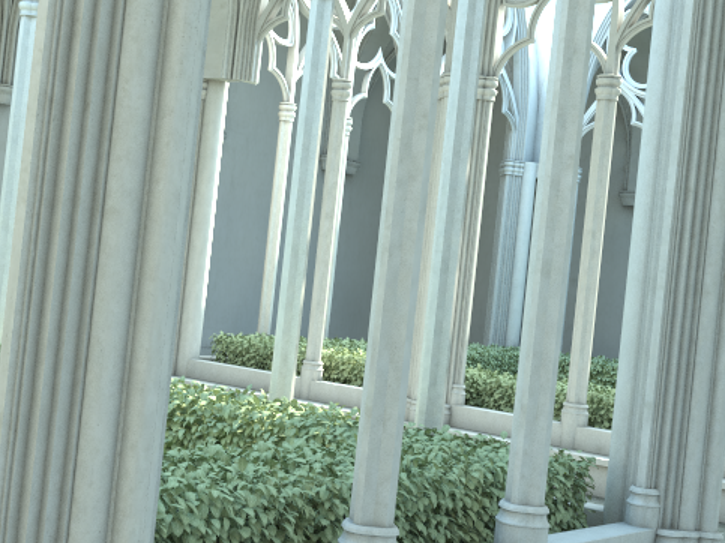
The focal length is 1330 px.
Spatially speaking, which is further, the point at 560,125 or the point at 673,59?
the point at 673,59

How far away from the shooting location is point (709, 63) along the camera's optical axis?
25.4 feet

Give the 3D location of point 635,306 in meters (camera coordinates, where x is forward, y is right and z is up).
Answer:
(7.99, 1.60, -0.21)

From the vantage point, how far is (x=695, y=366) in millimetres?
7734

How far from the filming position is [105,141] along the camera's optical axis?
4.01 meters

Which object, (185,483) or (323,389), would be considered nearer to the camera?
(185,483)

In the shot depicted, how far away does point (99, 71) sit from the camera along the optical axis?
400 centimetres

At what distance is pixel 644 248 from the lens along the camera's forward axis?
797 cm

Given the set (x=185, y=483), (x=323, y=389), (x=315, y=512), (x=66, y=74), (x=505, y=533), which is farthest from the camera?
(x=323, y=389)

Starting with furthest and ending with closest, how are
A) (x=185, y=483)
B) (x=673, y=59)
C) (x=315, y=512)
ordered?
(x=673, y=59), (x=315, y=512), (x=185, y=483)

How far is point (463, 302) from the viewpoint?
14.2 meters

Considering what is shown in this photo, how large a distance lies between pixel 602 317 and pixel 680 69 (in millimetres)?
19766

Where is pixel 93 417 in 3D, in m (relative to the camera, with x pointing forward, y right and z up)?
(4.00, -0.82, -0.45)

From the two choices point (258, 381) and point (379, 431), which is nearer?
point (379, 431)

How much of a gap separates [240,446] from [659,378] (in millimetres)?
2595

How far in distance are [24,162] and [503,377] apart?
10.8 meters

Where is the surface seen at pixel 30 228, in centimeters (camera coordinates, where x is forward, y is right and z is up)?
(396, -100, 13)

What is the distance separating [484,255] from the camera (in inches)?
1135

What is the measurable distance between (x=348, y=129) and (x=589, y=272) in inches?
254

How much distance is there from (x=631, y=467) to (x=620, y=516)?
0.35 meters

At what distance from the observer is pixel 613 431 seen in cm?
806

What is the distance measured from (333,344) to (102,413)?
1349 cm

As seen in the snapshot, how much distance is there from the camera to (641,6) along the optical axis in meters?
13.3
